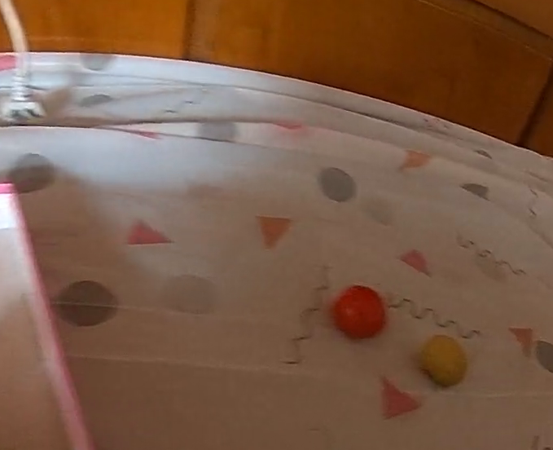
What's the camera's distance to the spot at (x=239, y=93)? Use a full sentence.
The spot at (x=239, y=93) lies at roughly 0.447 meters from the camera.
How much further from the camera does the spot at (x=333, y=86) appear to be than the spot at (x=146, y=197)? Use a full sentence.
Compared with the spot at (x=146, y=197), the spot at (x=333, y=86) is farther from the lens by 0.184 meters.
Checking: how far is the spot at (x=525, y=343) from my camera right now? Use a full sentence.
The distance from the camera to the spot at (x=525, y=343) is 0.314 meters.
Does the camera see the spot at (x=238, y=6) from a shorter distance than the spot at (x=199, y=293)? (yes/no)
no
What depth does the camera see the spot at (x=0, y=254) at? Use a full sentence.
Seen from the camera, the spot at (x=0, y=254) lies at a depth of 0.243 meters.
